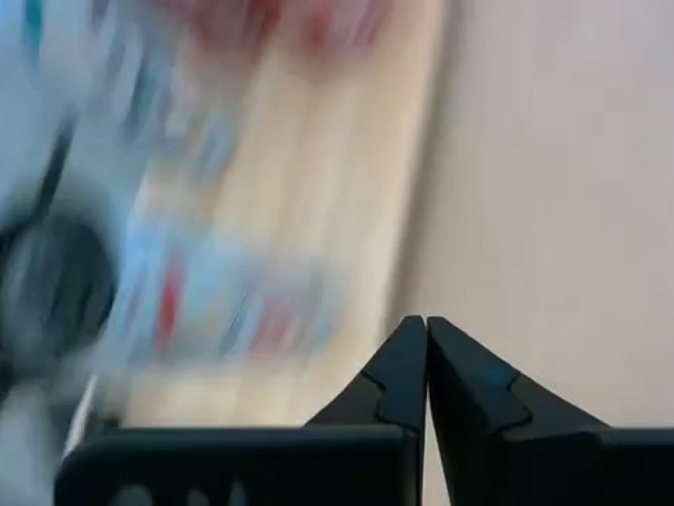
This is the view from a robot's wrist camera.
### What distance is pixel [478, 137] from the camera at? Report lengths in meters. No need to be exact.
Close to 0.29 m.

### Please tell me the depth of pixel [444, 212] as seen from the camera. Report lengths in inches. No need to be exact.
It's 11 in away.

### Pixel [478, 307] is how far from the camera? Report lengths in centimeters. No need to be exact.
Somewhere near 27 cm.

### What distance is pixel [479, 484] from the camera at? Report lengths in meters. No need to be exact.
0.06 m, roughly.

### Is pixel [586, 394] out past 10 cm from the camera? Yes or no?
Yes.

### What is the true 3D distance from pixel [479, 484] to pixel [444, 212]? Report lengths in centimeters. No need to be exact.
roughly 24 cm

